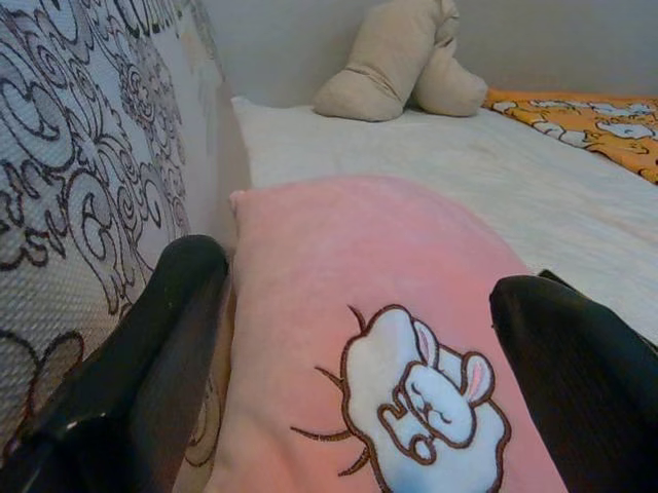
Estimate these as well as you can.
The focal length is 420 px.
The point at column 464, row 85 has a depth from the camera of 1.17 m.
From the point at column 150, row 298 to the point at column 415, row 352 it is 0.14 m.
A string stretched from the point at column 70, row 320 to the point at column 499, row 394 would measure 0.17 m.
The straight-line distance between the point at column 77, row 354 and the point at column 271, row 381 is 0.11 m.
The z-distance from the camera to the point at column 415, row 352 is 0.19 m.
